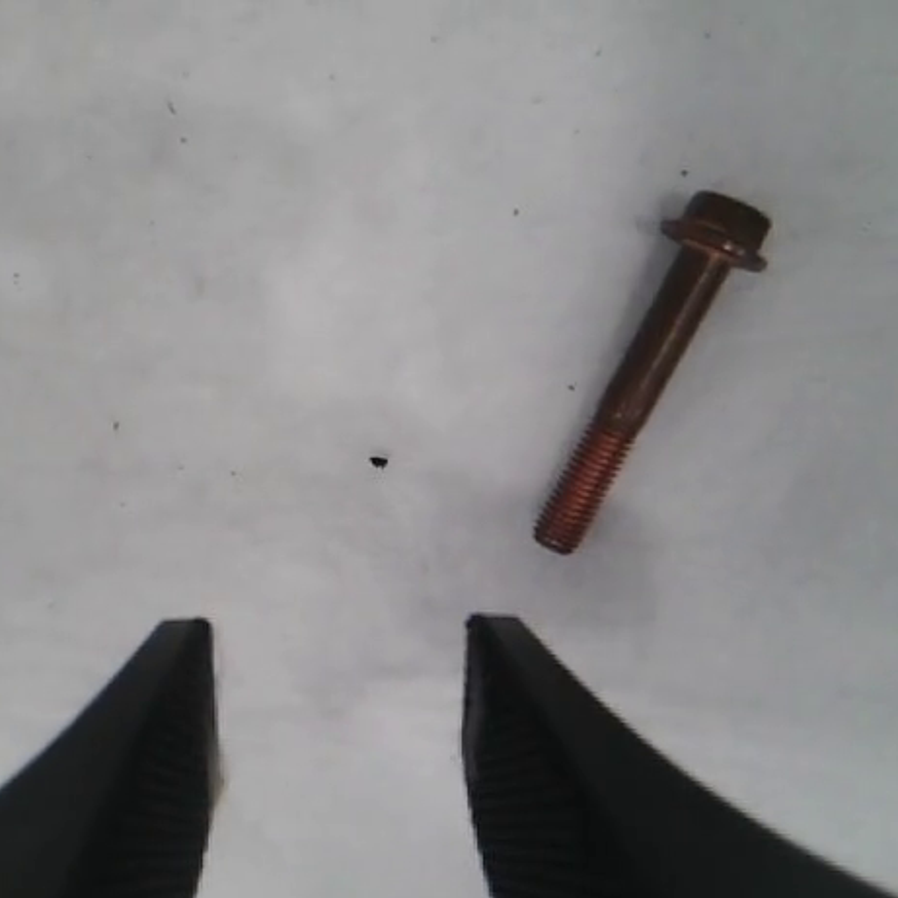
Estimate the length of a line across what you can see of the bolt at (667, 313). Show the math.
Actual size ≈ 6.6 cm
Edge pixels: (551, 488), (741, 202)
Apparent size = √((741 − 551)² + (488 − 202)²) = 343 px
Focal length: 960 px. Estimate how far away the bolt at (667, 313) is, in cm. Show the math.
Distance from the camera = focal length × actual size / apparent size = 960 × 6.6 / 343 = 18.5 cm
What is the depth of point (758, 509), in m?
0.192
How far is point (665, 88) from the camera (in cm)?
19.3
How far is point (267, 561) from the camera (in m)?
0.217
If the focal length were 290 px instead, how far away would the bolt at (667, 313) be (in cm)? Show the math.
Distance from the camera = focal length × actual size / apparent size = 290 × 6.6 / 343 = 5.6 cm
